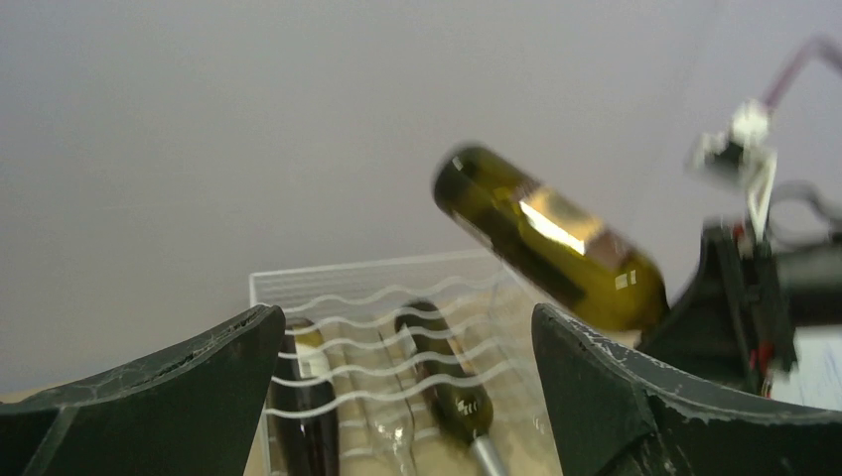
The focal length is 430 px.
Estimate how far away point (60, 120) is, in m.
0.410
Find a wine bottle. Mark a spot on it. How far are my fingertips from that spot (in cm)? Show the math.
Where the fingertips would meet: at (404, 314), depth ≈ 14.8 cm
Wine bottle: at (556, 243), depth ≈ 32.7 cm
Forward = object depth − fingertip depth = 32.7 − 14.8 = 17.9 cm
Right of the fingertips ≈ 10.7 cm
Down from the fingertips ≈ -2.4 cm
Distance = √(forward² + right² + down²) = √(17.9² + 10.7² + (-2.4)²) = 21.0 cm
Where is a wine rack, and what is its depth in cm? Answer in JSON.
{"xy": [349, 297], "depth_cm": 58.0}
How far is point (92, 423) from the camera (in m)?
0.066
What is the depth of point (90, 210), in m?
0.460
